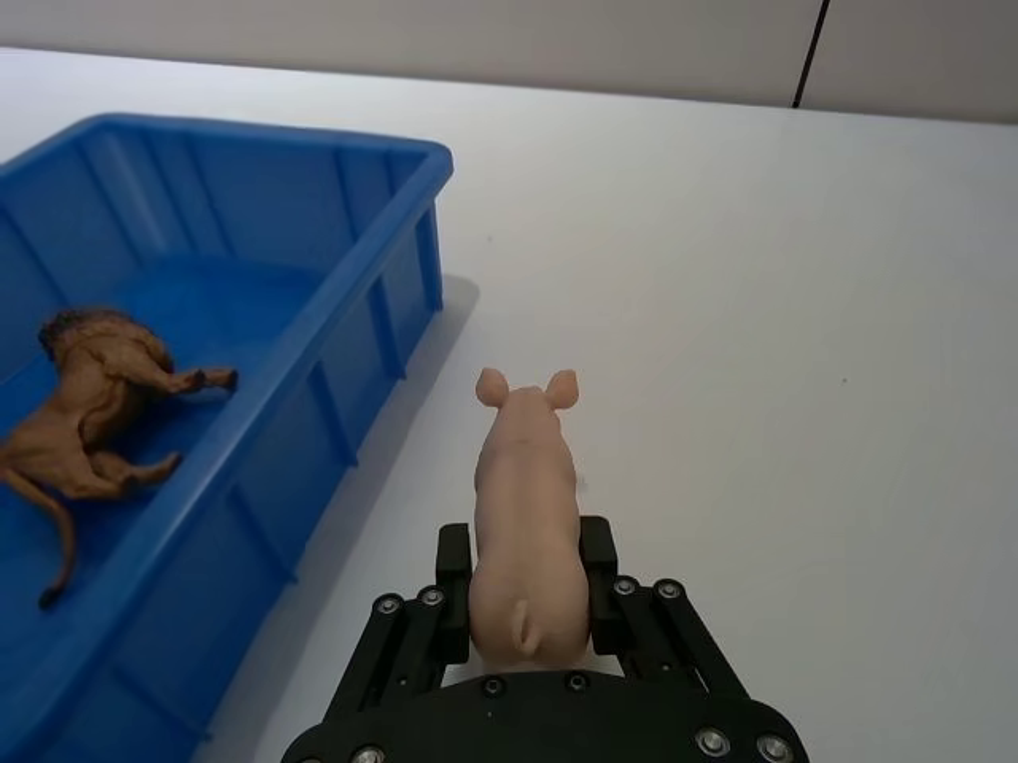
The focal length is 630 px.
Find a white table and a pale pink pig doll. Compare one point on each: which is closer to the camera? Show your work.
White table: at (762, 318), depth ≈ 29.0 cm
Pale pink pig doll: at (525, 507), depth ≈ 15.7 cm
Depths: 15.7 < 29.0
Answer: pale pink pig doll
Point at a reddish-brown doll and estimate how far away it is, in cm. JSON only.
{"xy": [89, 406], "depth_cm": 21.7}
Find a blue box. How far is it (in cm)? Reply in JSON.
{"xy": [272, 137], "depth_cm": 27.2}
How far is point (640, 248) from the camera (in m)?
0.332
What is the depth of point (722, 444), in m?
0.240
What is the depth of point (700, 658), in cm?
12.3
